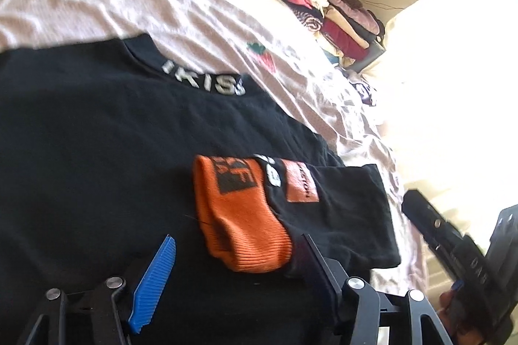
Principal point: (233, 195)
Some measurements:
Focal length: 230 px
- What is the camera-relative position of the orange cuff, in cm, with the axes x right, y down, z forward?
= (0.5, 3.0, 13.8)
